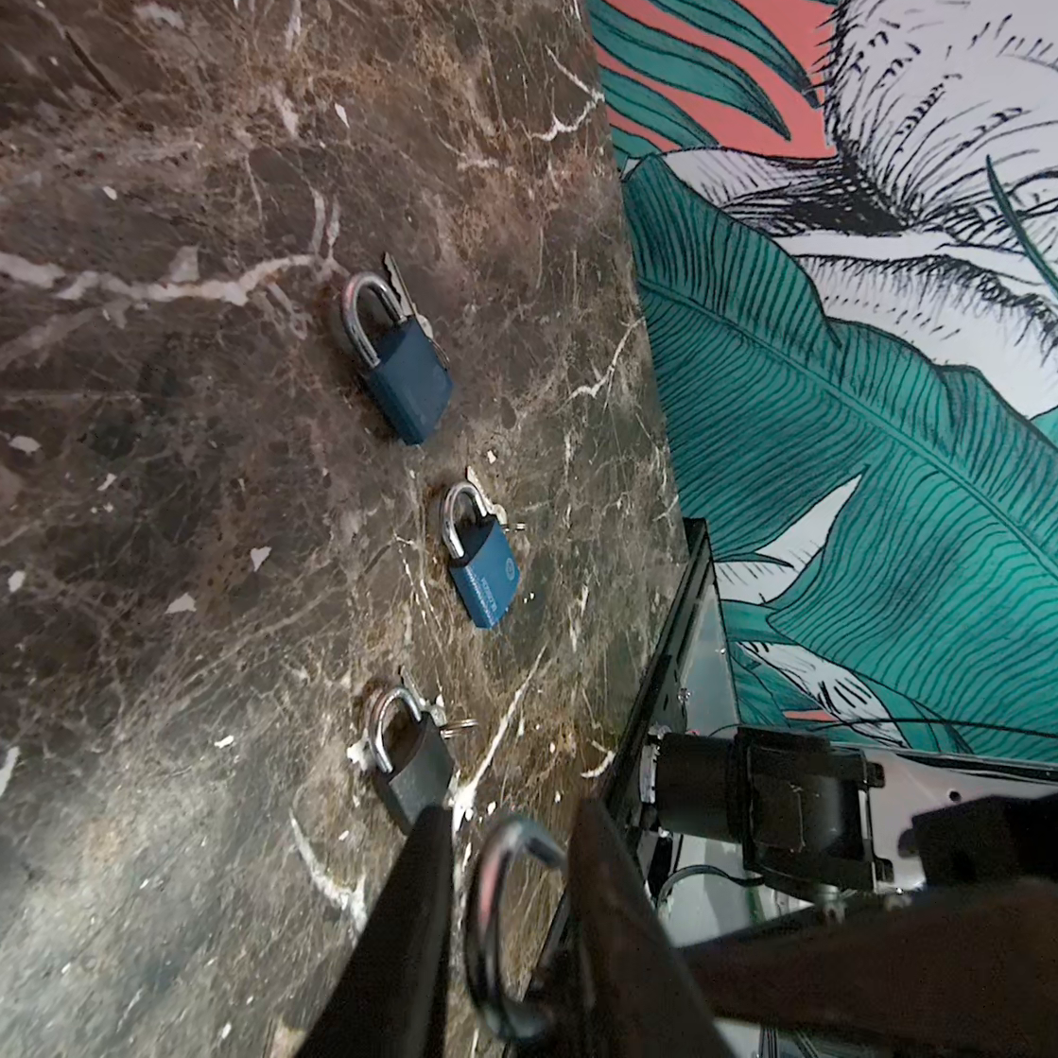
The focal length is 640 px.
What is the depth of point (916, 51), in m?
0.497
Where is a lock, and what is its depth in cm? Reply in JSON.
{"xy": [411, 760], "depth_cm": 23.7}
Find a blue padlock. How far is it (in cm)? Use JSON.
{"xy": [405, 374], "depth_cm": 24.8}
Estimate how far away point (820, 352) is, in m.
0.602
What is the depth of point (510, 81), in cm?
38.2
